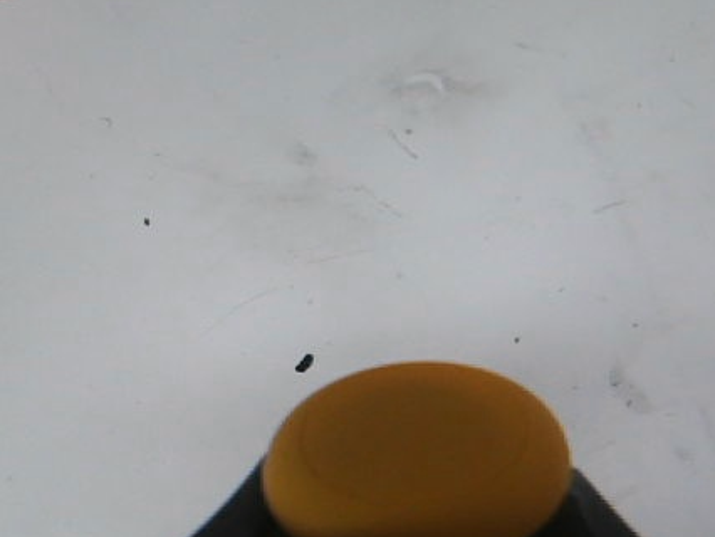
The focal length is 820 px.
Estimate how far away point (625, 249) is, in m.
0.234
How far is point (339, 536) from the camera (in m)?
0.094
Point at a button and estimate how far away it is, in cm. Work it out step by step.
Position in the image: (415, 470)
Edge pixels: (264, 471), (569, 471)
Apparent size = 569 - 264 = 305 px
Real size ≈ 3.7 cm
Depth = focal length × real size / apparent size = 820 × 3.7 / 305 = 9.9 cm
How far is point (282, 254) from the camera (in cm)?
23.1
